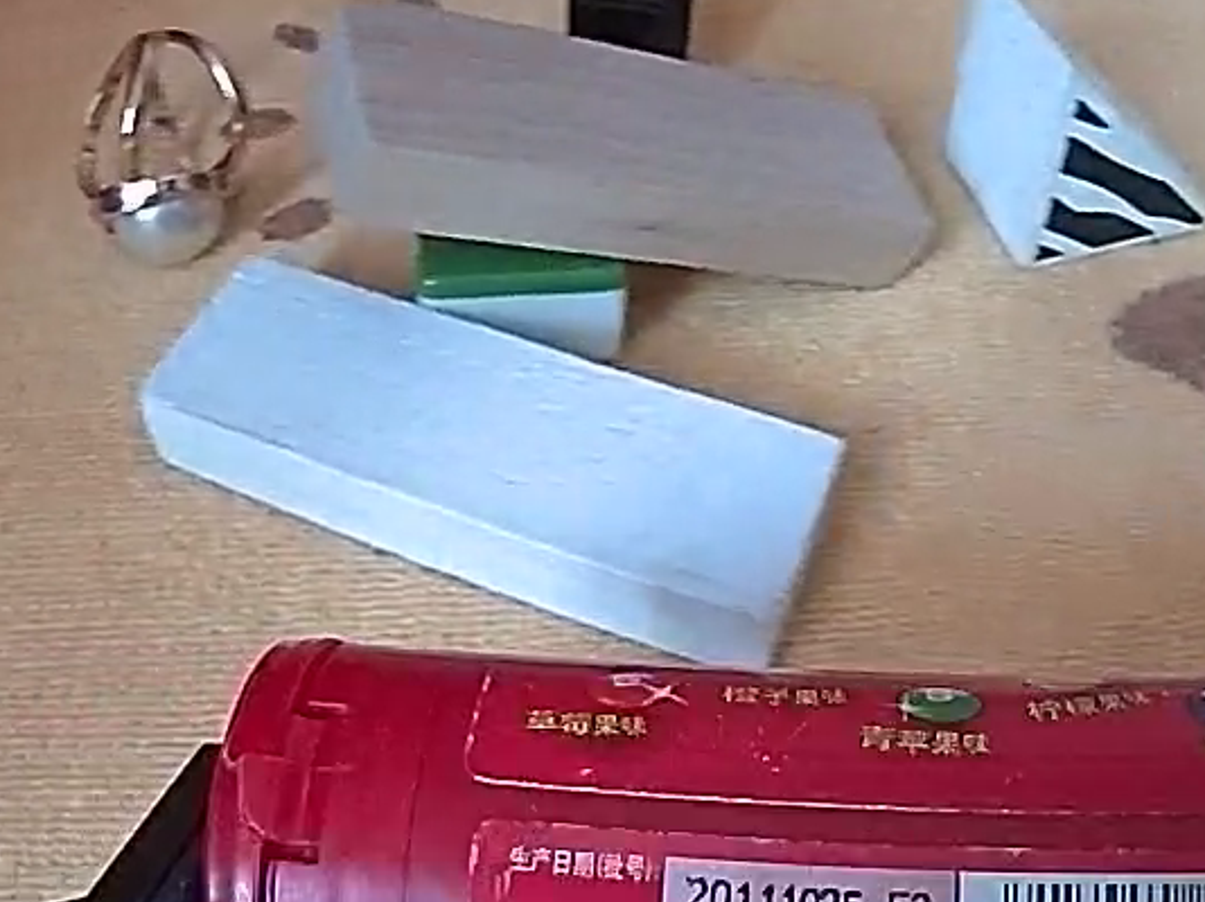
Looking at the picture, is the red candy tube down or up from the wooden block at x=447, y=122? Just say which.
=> down
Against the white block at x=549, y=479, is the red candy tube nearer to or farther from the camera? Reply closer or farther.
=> closer
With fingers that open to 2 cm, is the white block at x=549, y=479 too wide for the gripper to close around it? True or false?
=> true
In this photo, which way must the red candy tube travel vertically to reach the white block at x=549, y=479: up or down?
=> up
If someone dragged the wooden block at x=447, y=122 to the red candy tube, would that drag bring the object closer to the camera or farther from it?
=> closer
